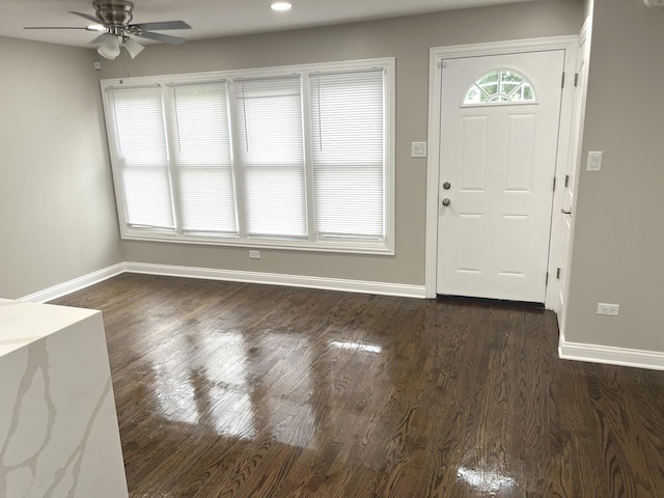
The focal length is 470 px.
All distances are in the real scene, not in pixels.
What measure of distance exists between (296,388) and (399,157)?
2.24 m

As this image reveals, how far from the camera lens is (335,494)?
2.04 metres

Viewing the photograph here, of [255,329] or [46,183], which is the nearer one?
[255,329]

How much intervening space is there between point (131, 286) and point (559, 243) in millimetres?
4149

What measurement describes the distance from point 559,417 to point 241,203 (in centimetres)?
344

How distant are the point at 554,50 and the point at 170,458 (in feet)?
12.2

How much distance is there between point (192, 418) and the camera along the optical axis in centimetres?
261

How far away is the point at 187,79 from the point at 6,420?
4.01 m

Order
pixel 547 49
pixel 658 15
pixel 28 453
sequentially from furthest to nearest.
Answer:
pixel 547 49, pixel 658 15, pixel 28 453

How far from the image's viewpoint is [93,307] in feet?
14.4

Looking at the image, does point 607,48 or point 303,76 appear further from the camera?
point 303,76

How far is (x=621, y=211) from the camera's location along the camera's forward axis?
288cm

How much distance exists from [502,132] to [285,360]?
2.47m

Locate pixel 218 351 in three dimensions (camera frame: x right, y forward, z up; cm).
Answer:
(-83, 343, -74)

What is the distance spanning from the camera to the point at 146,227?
17.5 feet

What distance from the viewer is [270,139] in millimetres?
4562

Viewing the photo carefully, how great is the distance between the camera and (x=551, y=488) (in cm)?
204

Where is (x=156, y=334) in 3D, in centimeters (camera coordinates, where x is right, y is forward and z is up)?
(-140, 377, -68)

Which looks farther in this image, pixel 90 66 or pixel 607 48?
pixel 90 66

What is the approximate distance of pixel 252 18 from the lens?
147 inches

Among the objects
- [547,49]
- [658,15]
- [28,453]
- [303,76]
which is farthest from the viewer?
[303,76]

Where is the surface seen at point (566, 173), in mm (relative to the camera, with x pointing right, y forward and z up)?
(1832, 3684, 586)

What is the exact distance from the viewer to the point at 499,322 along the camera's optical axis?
379 centimetres
